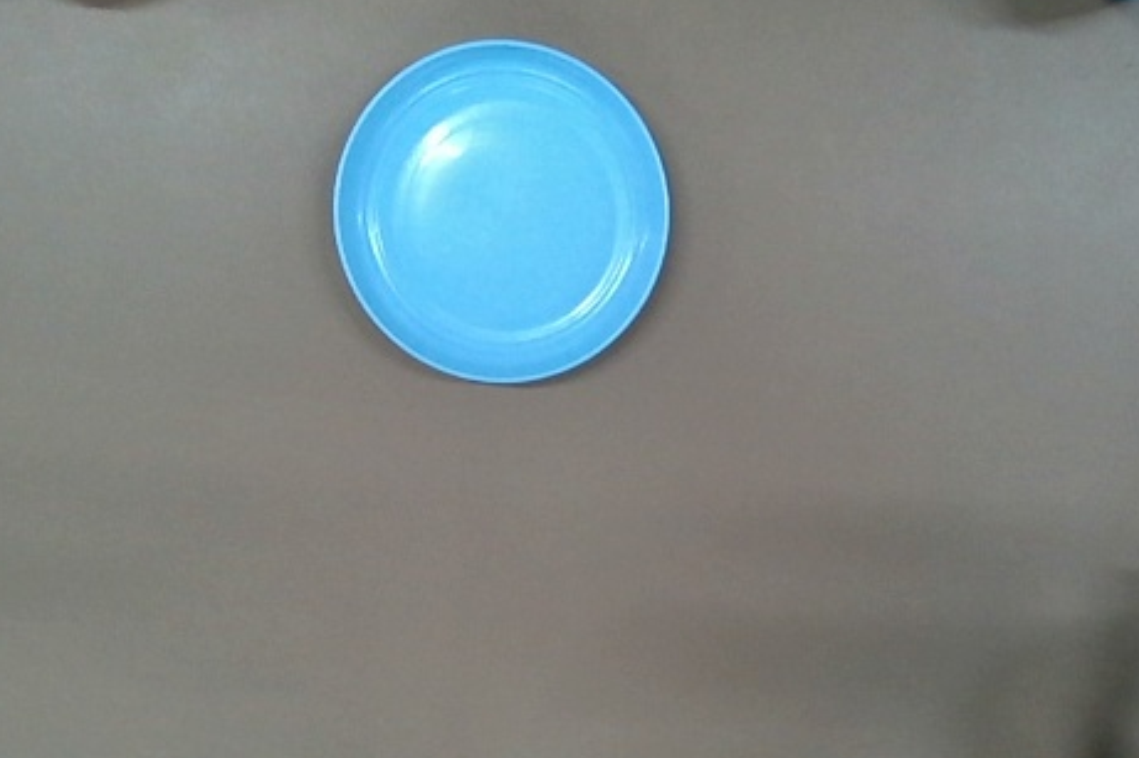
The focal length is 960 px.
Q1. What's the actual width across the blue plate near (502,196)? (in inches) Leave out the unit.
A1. 7.8

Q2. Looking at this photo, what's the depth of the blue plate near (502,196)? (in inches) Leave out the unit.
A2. 22.7

